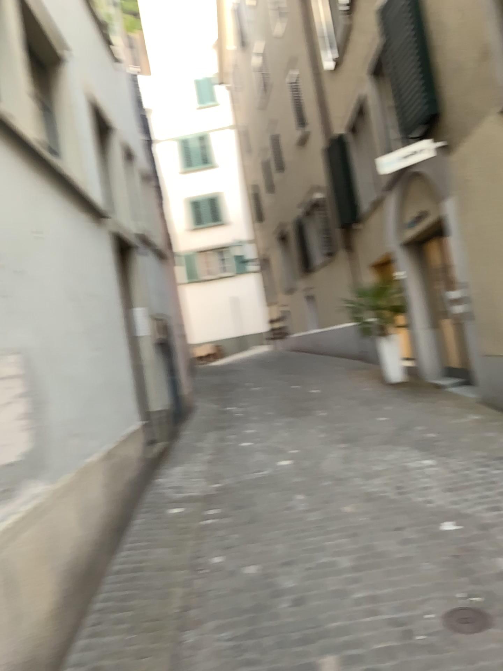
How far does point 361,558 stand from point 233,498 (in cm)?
146

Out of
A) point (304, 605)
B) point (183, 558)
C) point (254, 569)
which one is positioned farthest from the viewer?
point (183, 558)

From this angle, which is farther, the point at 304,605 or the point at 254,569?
the point at 254,569

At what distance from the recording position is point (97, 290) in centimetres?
438

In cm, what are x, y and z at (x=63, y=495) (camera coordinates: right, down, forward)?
(-93, 79, 276)

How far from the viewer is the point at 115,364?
15.2 ft

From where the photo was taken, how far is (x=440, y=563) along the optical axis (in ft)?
9.24

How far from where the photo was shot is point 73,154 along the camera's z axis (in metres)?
4.88

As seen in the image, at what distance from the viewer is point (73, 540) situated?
2.82 meters

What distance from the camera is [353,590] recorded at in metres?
2.71

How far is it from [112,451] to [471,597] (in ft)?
8.32

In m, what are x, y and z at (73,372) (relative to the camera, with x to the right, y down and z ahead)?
(-1.07, 0.23, 3.38)

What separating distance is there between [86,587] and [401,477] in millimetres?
2297

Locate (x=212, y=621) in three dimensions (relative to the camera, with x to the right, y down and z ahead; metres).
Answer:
(-0.19, 1.35, 2.65)

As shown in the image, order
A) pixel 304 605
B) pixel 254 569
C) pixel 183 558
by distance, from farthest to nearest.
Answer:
pixel 183 558, pixel 254 569, pixel 304 605

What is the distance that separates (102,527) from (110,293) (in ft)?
7.21

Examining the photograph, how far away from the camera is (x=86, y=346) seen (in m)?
3.77

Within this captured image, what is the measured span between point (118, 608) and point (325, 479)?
6.40ft

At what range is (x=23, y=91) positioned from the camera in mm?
3688

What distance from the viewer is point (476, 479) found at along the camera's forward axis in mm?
3846

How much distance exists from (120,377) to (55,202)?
1.73m

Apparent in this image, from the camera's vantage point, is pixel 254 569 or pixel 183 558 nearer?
pixel 254 569
